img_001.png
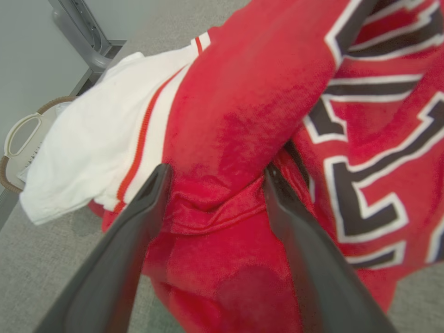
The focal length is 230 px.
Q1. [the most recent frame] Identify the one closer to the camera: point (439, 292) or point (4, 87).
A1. Point (439, 292)

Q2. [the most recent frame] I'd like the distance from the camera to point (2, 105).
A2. Roughly 40.9 cm

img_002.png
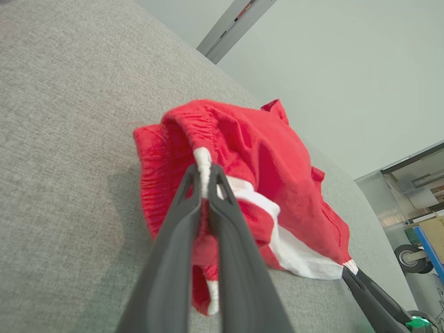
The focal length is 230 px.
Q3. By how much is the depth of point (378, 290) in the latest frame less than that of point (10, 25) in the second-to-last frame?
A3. 13.8 cm

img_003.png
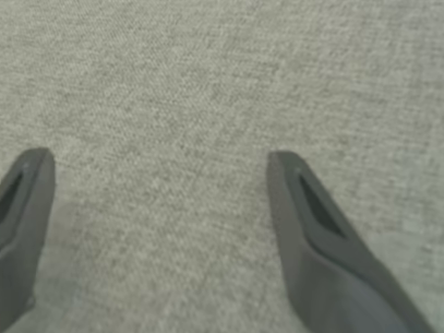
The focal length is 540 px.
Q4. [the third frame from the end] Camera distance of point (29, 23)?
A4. Roughly 42.3 cm

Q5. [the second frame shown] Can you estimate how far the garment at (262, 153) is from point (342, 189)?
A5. Roughly 39.7 cm

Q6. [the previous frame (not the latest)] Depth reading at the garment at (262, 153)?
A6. Roughly 13.3 cm

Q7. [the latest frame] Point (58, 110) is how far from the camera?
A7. Roughly 13.0 cm

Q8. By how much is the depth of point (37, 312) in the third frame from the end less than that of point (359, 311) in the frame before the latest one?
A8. 15.4 cm

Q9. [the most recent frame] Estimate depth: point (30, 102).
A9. Roughly 13.4 cm

